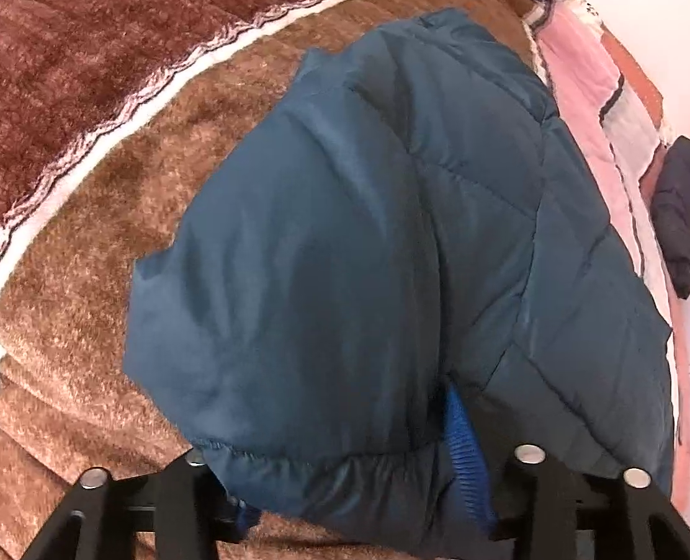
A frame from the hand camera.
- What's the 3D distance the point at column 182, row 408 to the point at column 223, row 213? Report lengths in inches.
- 2.0 inches
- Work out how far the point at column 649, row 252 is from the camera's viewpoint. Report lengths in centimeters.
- 73.4 centimeters
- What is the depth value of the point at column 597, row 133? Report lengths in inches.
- 30.0 inches
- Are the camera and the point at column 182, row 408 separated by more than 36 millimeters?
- yes
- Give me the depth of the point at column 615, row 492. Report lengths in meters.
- 0.059 meters
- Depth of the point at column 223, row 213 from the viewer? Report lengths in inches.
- 3.8 inches
